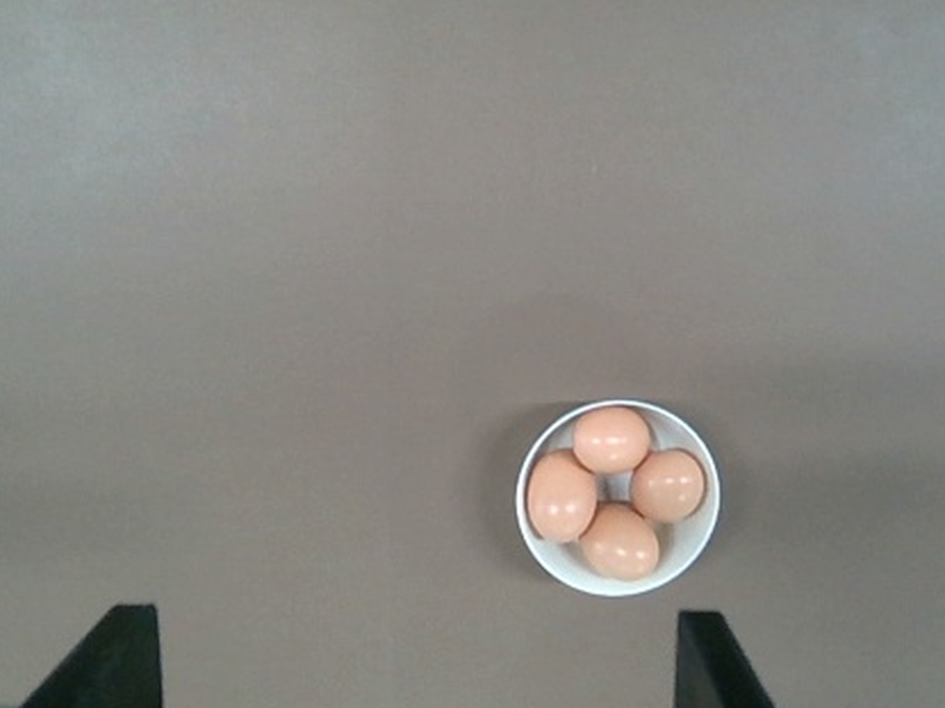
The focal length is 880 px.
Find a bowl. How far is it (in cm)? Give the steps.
Location: (684, 542)
Endpoints: (546, 569), (689, 425)
Apparent span = √((689 - 546)² + (569 - 425)²) = 203 px
Real span ≈ 12.0 cm
Depth = focal length · real span / apparent span = 880 · 12.0 / 203 = 52.0 cm
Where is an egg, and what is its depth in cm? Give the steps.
Location: (622, 549)
Endpoints: (593, 519), (648, 574)
Apparent span = √((648 - 593)² + (574 - 519)²) = 78 px
Real span ≈ 4.4 cm
Depth = focal length · real span / apparent span = 880 · 4.4 / 78 = 49.6 cm
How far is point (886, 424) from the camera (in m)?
0.56
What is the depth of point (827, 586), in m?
0.57
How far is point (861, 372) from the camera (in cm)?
55.1
